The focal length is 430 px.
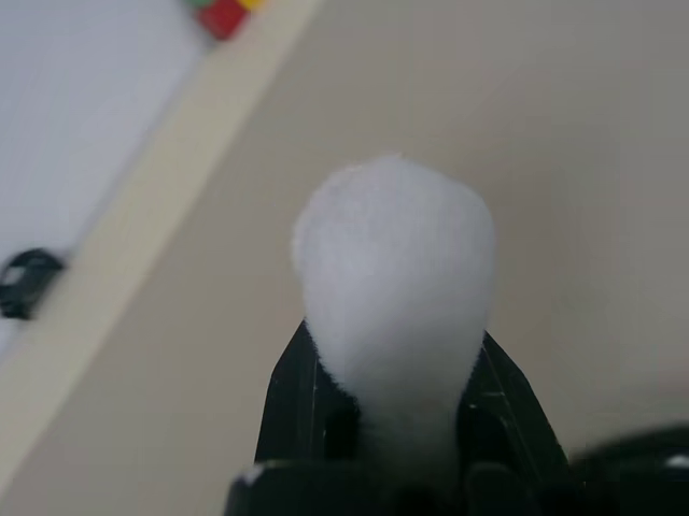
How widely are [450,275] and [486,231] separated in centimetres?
1.1

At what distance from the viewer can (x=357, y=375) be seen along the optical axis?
61 millimetres

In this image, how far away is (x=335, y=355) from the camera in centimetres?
6.2

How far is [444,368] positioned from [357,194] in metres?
0.029

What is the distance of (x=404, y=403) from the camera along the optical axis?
61 millimetres

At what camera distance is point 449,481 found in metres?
0.062

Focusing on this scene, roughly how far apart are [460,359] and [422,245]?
0.058 ft

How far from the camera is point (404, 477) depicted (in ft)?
0.201

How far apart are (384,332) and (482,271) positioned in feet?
0.059

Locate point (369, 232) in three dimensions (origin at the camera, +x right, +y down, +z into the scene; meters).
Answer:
(0.004, -0.004, 0.061)

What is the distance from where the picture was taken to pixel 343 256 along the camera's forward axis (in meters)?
0.061

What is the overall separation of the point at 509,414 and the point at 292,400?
32 millimetres

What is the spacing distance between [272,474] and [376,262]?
0.030 metres

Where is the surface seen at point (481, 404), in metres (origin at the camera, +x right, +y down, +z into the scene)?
(0.020, 0.021, 0.061)

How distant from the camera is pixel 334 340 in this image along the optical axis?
0.061 m

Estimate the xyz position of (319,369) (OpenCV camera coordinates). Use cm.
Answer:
(-0.4, 1.7, 6.7)

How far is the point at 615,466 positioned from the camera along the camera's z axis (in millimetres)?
109

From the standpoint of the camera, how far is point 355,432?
0.063 metres
